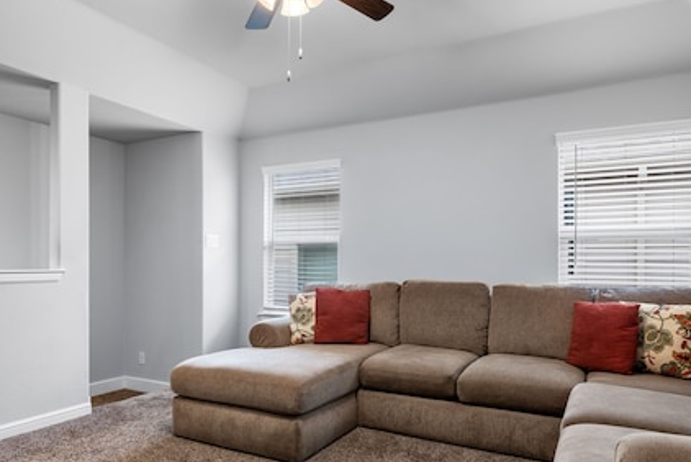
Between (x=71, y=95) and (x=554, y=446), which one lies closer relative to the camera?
(x=554, y=446)

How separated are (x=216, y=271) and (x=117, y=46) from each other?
2016 mm

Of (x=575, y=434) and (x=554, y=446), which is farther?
(x=554, y=446)

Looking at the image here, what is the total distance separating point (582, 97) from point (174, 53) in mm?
3037

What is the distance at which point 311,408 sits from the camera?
102 inches

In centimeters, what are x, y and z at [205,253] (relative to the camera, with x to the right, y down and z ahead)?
(-128, 21, 444)

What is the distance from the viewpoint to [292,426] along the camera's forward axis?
2.52 meters

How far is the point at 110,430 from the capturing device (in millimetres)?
3074

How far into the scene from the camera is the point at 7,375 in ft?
9.70

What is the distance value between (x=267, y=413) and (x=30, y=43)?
2610 mm

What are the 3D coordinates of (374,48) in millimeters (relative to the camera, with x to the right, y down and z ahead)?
(207, -1324, 3706)

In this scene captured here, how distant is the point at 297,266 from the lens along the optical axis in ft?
15.5

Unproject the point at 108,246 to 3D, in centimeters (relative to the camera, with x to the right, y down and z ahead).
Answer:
(-225, 16, 461)

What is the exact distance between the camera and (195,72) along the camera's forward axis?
13.3 ft

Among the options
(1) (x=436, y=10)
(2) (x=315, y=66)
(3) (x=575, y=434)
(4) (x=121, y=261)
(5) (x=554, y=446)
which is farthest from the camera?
(4) (x=121, y=261)

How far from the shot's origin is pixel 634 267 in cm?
343

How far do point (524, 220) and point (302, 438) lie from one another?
7.67 feet

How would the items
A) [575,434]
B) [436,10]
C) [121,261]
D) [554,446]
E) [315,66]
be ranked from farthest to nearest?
1. [121,261]
2. [315,66]
3. [436,10]
4. [554,446]
5. [575,434]

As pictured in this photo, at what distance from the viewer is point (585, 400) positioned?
211cm

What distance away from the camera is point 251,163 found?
4957mm

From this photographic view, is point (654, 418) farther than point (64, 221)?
No

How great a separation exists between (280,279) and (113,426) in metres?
2.05

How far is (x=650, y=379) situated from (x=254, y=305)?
11.2 ft
